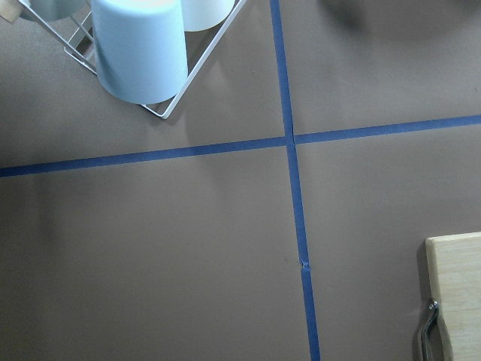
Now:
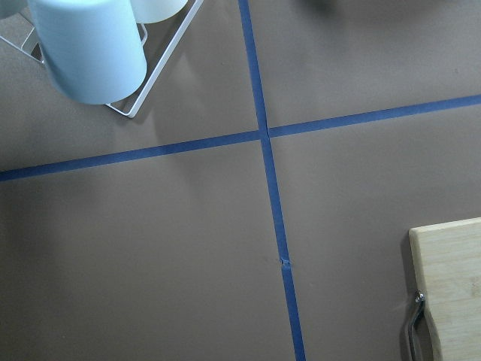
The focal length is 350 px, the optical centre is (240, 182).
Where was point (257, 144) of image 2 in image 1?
[283, 150]
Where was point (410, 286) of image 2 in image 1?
[424, 293]
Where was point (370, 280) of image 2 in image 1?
[386, 286]
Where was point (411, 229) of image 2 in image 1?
[428, 238]
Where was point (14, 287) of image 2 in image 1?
[43, 275]
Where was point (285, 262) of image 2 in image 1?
[304, 264]
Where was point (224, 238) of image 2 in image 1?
[247, 238]
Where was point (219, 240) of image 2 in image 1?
[242, 240]
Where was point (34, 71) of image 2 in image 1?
[74, 71]
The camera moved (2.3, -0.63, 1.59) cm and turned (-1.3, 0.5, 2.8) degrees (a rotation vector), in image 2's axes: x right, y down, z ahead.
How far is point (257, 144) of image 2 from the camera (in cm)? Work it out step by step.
In image 1: (283, 150)
Lens distortion: small
With the camera's turn undone = (283, 150) rotated by (1.3, -0.5, -2.8) degrees = (278, 140)
Parallax in x = 278 - 257 = 21 px
Pixels from centre = 278 - 240 = 38 px
Depth = (focal length * move right - pixels from centre * move ahead) / parallax = (350 * 2.3 - 38 * 1.59) / 21 = (805 - 60.42) / 21 = 744.58 / 21 = 35.5 cm
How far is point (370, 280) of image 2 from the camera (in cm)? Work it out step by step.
In image 1: (386, 286)
Lens distortion: small
With the camera's turn undone = (386, 286) rotated by (1.3, -0.5, -2.8) degrees = (386, 270)
Parallax in x = 386 - 370 = 16 px
Pixels from centre = 386 - 240 = 146 px
Depth = (focal length * move right - pixels from centre * move ahead) / parallax = (350 * 2.3 - 146 * 1.59) / 16 = (805 - 232.14) / 16 = 572.86 / 16 = 35.8 cm
